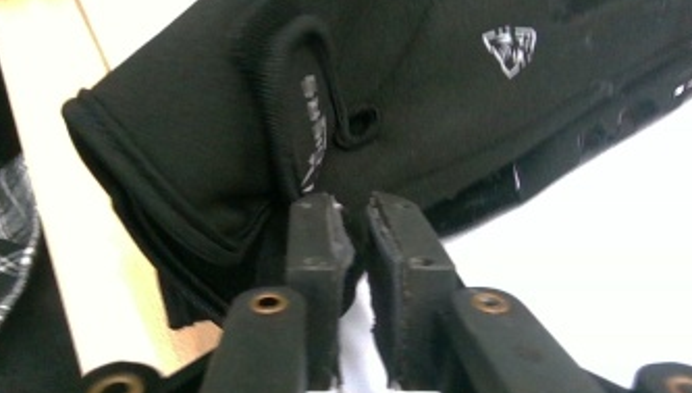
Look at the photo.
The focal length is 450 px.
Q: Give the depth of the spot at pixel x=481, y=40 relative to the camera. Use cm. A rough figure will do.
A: 17 cm
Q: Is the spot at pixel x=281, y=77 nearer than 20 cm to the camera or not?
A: Yes
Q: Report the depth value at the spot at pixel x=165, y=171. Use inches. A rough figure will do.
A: 4 in
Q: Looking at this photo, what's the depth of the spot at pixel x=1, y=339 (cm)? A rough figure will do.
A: 20 cm
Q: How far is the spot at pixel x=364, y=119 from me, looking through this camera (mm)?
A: 166 mm
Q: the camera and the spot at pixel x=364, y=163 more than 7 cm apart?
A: Yes
